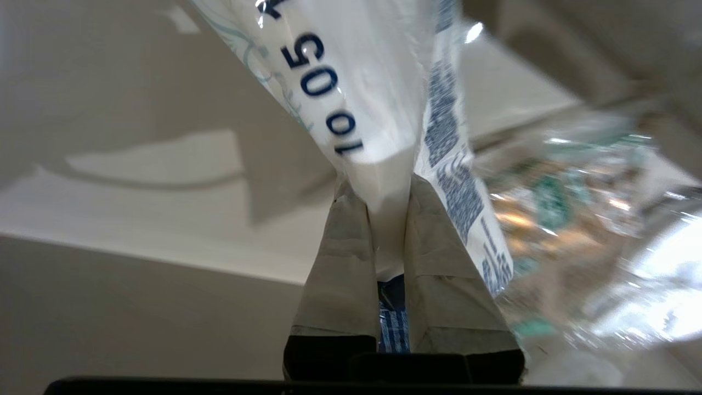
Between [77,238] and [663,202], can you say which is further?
[663,202]

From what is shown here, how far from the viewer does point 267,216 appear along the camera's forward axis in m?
0.272

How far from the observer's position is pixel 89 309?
0.800 feet

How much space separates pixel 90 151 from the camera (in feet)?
0.699

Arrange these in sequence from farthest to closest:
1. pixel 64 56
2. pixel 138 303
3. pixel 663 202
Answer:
pixel 663 202 > pixel 138 303 > pixel 64 56

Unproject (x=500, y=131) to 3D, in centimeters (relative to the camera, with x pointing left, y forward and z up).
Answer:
(-11.6, 27.6, 5.4)

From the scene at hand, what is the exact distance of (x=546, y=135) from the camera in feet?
0.905

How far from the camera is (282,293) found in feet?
1.005

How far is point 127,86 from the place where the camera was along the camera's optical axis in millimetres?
198

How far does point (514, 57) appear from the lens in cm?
25.1

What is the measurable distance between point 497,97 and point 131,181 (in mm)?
262

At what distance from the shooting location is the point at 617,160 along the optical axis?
0.942 feet

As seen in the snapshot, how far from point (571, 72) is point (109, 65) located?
0.303m

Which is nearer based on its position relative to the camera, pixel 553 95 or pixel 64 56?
pixel 64 56

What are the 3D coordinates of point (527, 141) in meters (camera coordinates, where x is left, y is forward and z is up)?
(-0.136, 0.274, 0.046)

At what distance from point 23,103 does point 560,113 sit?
13.84 inches

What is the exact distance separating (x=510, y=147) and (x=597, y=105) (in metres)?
0.080

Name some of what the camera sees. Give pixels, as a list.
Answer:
- packet (361, 88)
